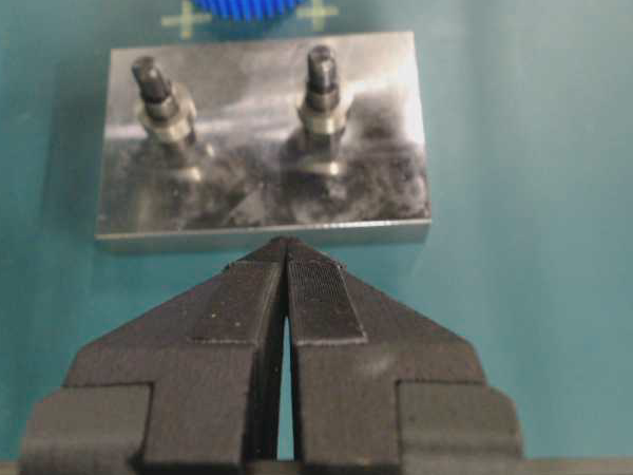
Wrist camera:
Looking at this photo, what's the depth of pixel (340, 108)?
28.7 centimeters
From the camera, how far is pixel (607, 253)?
30.6 centimeters
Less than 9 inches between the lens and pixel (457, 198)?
No
